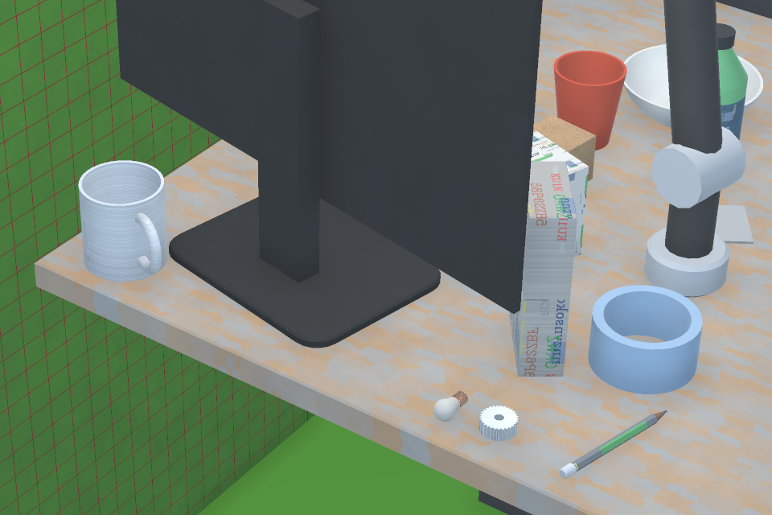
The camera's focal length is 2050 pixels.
Would the pencil at (609,445) be more than 3.5 m from the camera in this shot?

No.

Could you figure out which of the spot at (646,63) and the mug at (123,220) is farther away?

spot at (646,63)

Find the depth of the box at (546,273). Give it in m. Roughly is fine.

1.7

I need to know which is nearer the camera, the spot at (660,127) or the gear at (498,423).

gear at (498,423)

Depth to the spot at (551,302), please. Give it in m. Roughly is fine.

1.7

